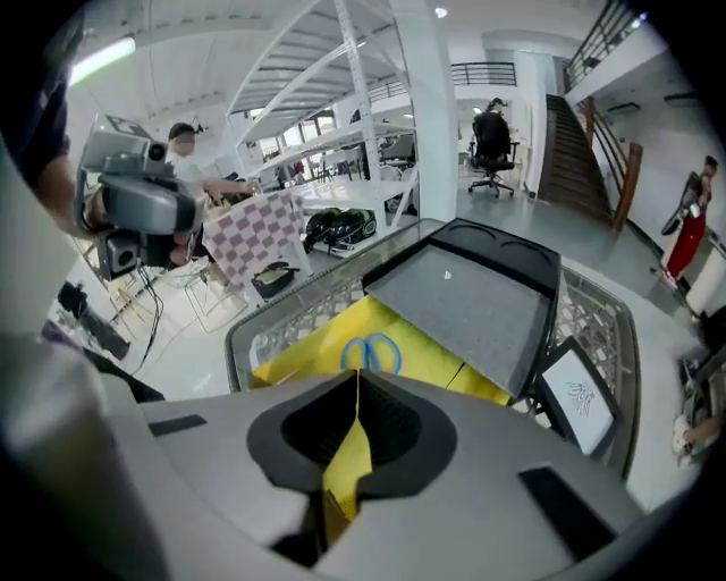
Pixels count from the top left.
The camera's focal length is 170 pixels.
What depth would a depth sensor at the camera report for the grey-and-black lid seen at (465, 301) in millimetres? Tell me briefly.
Close to 175 millimeters.
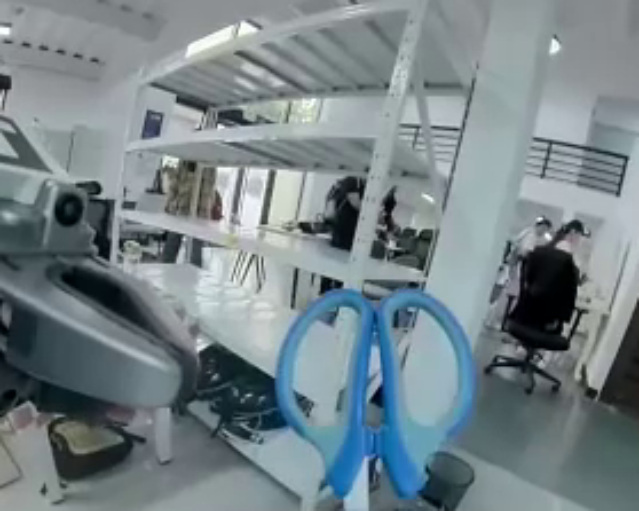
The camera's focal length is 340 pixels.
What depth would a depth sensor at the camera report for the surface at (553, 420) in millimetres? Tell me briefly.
Close to 1743 millimeters.
